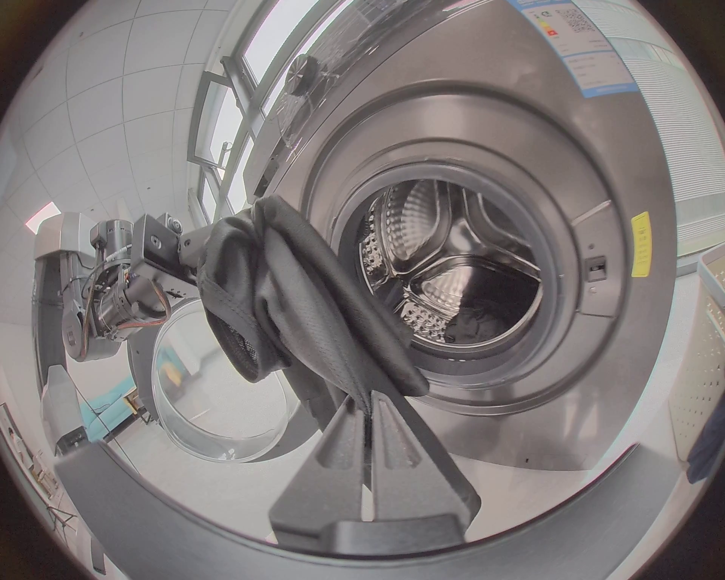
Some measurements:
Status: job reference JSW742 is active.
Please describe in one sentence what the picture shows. The picture shows a gripper holding a dark piece of fabric in front of an open front-loading washing machine, with a robotic arm to the left.
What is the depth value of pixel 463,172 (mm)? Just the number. 144
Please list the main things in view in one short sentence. A front-loading washing machine, a dark cloth, a gripper, a robotic arm, windows and a perforated basket are in view.
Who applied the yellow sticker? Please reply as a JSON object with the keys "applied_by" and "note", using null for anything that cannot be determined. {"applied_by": null, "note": "The photo does not show who applied the yellow sticker."}
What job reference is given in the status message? The job reference is JSW742.
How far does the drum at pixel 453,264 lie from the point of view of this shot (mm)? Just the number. 481
